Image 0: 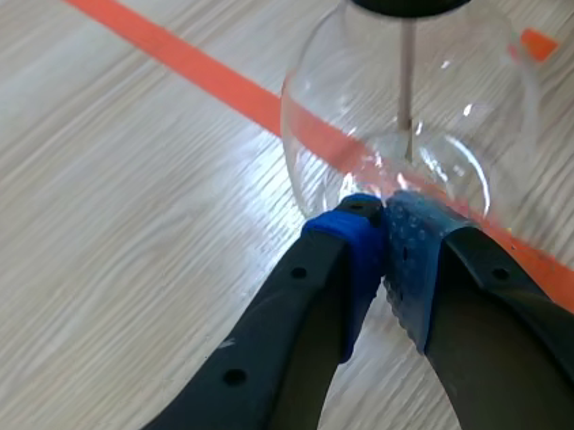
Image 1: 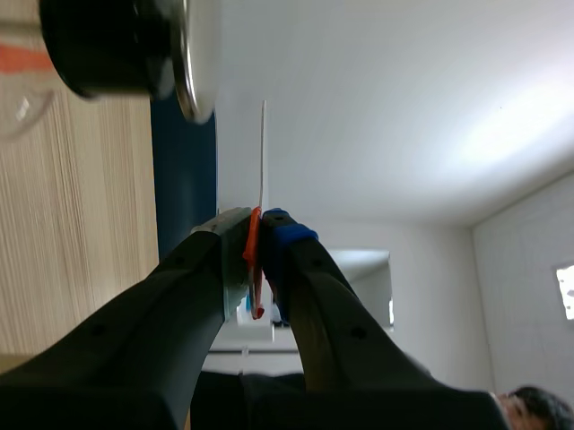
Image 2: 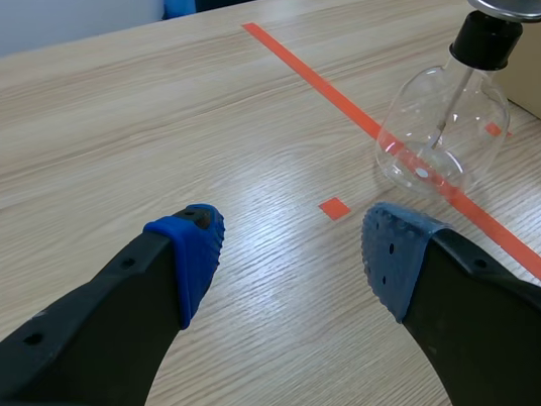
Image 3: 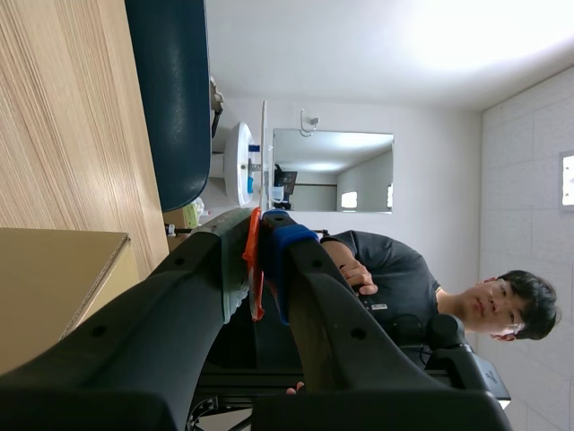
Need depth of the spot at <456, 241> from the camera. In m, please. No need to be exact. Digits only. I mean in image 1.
2.73
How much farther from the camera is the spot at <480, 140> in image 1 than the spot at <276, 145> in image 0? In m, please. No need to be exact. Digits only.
1.37
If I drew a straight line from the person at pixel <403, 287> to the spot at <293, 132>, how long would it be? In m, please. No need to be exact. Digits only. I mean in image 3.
1.77
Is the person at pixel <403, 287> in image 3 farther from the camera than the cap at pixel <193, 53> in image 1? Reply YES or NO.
YES
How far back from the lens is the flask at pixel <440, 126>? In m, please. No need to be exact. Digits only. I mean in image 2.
0.30
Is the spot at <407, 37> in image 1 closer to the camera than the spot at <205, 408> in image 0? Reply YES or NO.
NO
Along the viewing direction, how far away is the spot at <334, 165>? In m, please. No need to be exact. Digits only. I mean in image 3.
2.85
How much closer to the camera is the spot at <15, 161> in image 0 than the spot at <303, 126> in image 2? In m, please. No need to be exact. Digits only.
0.11
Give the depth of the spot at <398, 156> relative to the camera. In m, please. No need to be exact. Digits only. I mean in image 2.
0.33
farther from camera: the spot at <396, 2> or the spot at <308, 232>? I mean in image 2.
spot at <396, 2>
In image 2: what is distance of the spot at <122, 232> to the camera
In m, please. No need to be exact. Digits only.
0.31
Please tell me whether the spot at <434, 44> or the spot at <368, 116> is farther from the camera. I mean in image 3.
spot at <368, 116>
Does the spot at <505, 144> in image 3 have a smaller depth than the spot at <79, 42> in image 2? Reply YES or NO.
NO
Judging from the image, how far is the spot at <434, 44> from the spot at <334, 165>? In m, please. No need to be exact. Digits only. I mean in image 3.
1.25
